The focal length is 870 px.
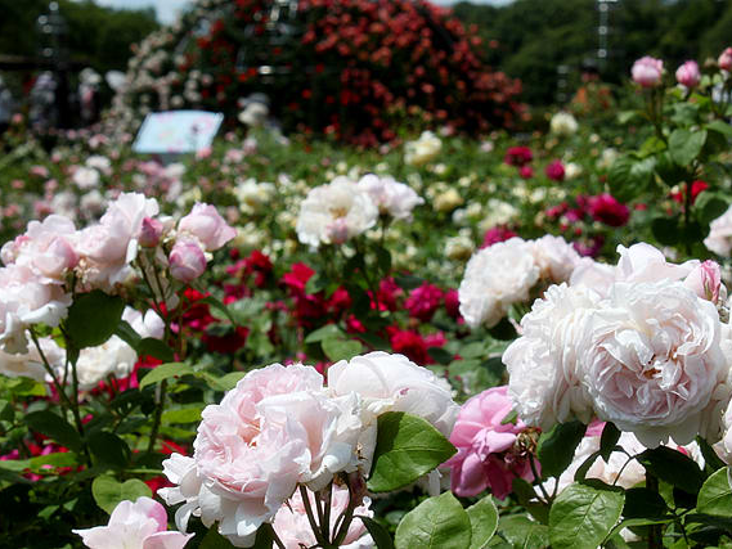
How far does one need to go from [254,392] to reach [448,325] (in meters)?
1.46

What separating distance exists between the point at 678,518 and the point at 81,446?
795 millimetres

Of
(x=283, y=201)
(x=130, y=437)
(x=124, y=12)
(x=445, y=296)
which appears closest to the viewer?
(x=130, y=437)

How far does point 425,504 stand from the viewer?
69cm

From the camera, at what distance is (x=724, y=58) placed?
1626mm

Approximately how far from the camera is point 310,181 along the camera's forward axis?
190 inches

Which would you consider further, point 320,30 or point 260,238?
point 320,30

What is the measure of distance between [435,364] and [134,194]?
0.77m

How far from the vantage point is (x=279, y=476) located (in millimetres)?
580

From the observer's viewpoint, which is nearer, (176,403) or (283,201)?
(176,403)

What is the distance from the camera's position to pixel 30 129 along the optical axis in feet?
36.1

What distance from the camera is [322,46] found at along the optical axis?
9.34m

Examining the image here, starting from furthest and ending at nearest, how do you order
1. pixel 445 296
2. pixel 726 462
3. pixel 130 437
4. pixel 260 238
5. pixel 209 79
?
1. pixel 209 79
2. pixel 260 238
3. pixel 445 296
4. pixel 130 437
5. pixel 726 462

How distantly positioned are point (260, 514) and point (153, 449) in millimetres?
752

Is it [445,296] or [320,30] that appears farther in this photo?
[320,30]

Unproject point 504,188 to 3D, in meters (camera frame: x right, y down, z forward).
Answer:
(0.71, -0.44, 4.44)

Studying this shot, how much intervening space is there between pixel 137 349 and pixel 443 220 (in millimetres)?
2857

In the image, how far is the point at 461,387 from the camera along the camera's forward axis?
1490mm

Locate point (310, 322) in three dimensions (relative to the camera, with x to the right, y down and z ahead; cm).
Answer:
(-12, 10, 189)

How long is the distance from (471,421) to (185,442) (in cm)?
93

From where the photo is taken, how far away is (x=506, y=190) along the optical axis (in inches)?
170

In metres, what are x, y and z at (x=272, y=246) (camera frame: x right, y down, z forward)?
(-0.34, -0.10, 3.17)

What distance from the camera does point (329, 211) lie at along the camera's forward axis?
1.61 meters
